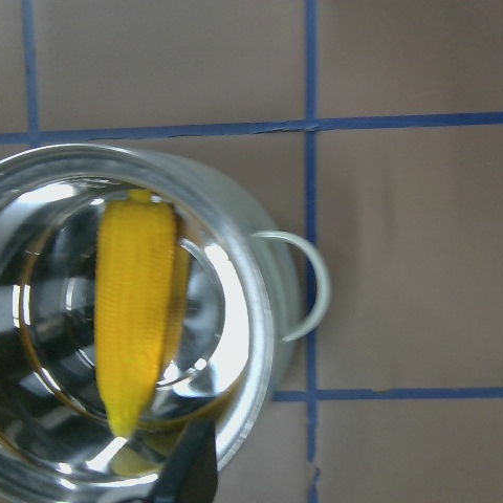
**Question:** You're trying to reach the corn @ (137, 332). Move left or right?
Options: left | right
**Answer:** left

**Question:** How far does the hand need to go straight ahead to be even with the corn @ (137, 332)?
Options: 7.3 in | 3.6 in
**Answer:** 7.3 in

